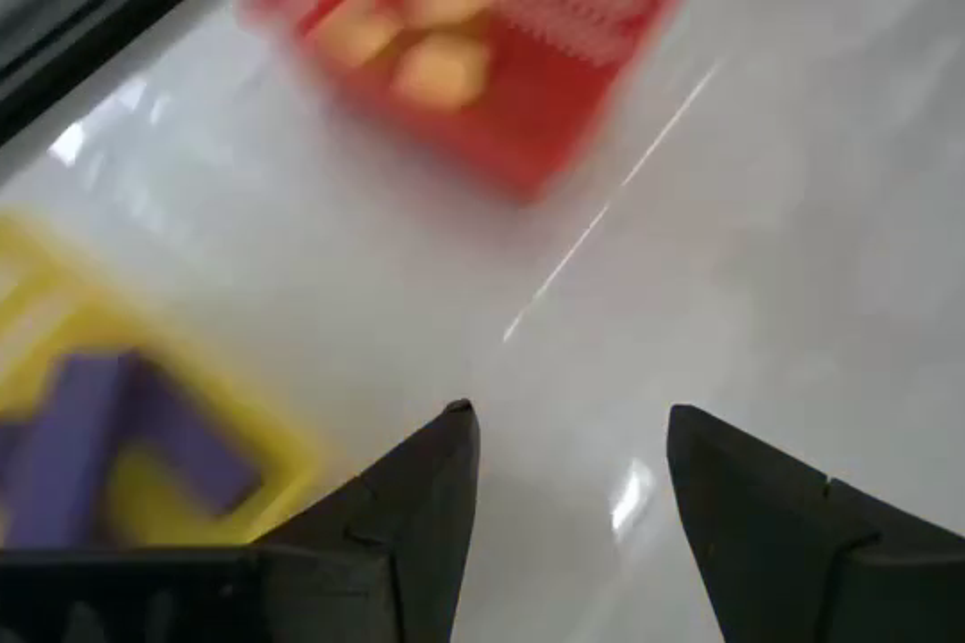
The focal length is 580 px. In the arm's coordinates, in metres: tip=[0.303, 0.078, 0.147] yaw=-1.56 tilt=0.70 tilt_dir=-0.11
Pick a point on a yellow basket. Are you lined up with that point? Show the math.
Yellow basket: pixel (31, 311)
Going straight down, the gripper lands at: (517, 485)
Offset right in the picture: about -0.191 m
Offset up in the picture: about 0.062 m
Picture right, in the arm's axes = (cos(yaw), sin(yaw)) = (cos(-1.56), sin(-1.56)) = (0.011, -1.000)
Picture up, in the arm's axes = (-sin(yaw), cos(yaw)) = (1.000, 0.011)
Move = offset right * picture right + offset up * picture up = -0.191 * (0.011, -1.000) + 0.062 * (1.000, 0.011) = (0.060, 0.192) m
Goal = tip + move = (0.303, 0.078) + (0.060, 0.192) = (0.363, 0.270) m
Length of the move = sqrt(0.060^2 + 0.192^2) = 0.201 m
Lined up (within 0.02 m)? 0.201 >= 0.02, so no
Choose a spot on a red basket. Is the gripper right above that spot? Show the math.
Red basket: pixel (563, 52)
Going straight down, the gripper lands at: (517, 485)
Offset right in the picture: about 0.023 m
Offset up in the picture: about 0.211 m
Picture right, in the arm's axes = (cos(yaw), sin(yaw)) = (cos(-1.56), sin(-1.56)) = (0.011, -1.000)
Picture up, in the arm's axes = (-sin(yaw), cos(yaw)) = (1.000, 0.011)
Move = offset right * picture right + offset up * picture up = 0.023 * (0.011, -1.000) + 0.211 * (1.000, 0.011) = (0.211, -0.021) m
Goal = tip + move = (0.303, 0.078) + (0.211, -0.021) = (0.514, 0.057) m
Length of the move = sqrt(0.211^2 + (-0.021)^2) = 0.212 m
Lined up (within 0.02 m)? 0.212 >= 0.02, so no
